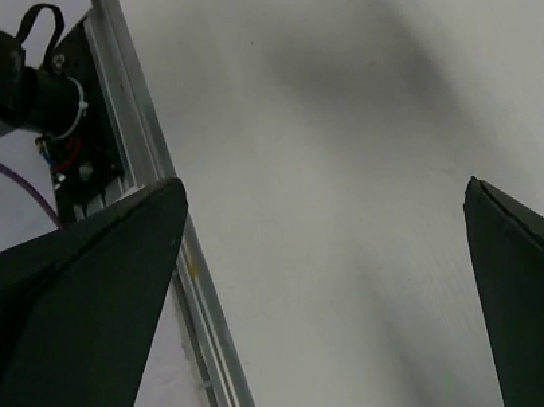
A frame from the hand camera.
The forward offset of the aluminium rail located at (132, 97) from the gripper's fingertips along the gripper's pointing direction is 27.6 centimeters.
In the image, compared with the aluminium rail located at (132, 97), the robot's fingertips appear lower.
